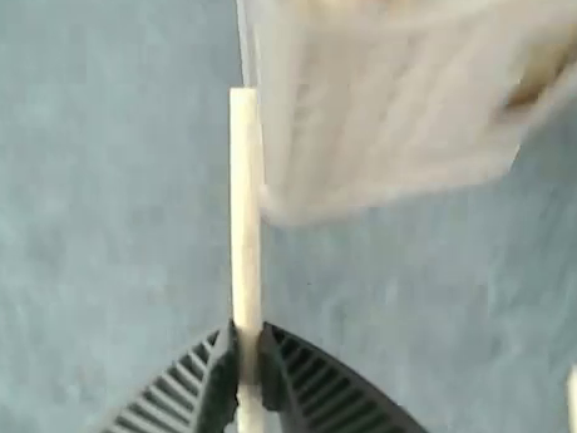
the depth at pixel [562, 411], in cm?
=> about 25.9 cm
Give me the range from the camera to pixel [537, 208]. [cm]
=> about 26.8 cm
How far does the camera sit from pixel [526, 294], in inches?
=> about 10.4 in
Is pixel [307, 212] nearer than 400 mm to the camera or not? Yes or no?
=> yes
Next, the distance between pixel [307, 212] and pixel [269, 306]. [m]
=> about 0.045 m
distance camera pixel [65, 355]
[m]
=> about 0.238 m
